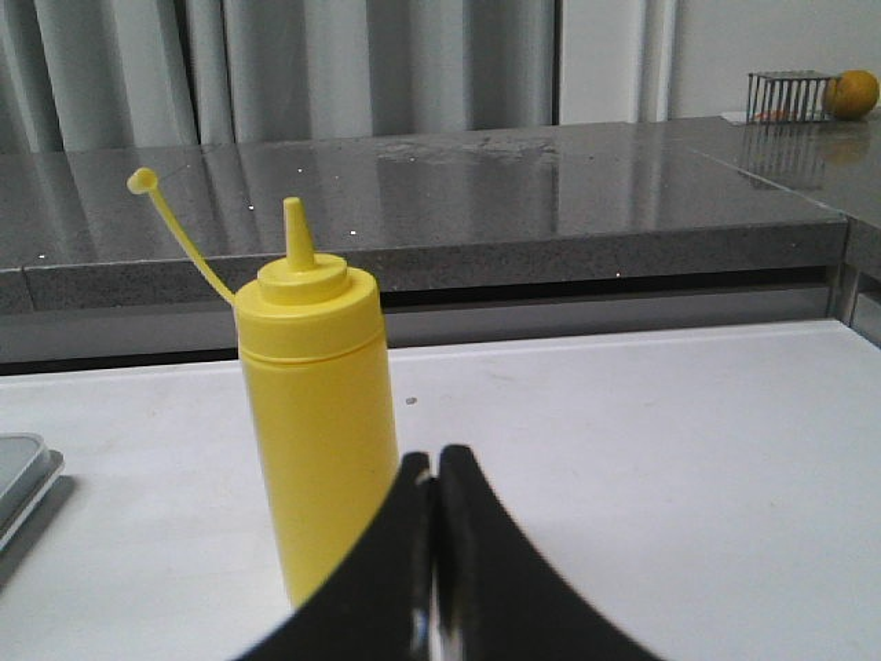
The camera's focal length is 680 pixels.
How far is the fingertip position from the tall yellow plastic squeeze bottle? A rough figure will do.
approximately 16 cm

